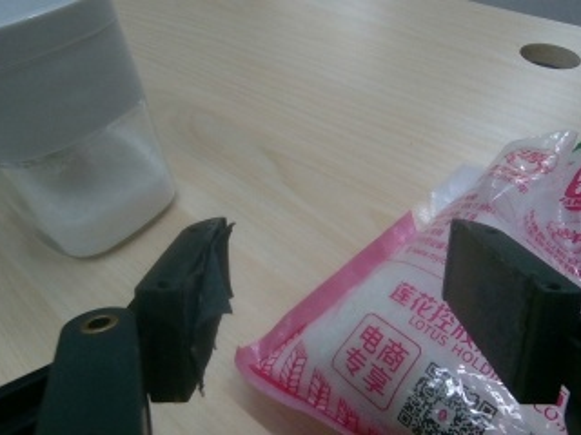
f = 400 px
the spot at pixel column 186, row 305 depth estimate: 7 cm
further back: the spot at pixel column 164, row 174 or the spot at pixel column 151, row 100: the spot at pixel column 151, row 100
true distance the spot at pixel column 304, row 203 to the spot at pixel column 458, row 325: 12 cm
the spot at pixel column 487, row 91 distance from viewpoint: 30 cm
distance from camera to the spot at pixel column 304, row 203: 23 cm
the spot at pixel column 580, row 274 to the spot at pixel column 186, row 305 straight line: 13 cm
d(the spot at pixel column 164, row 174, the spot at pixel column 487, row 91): 25 cm
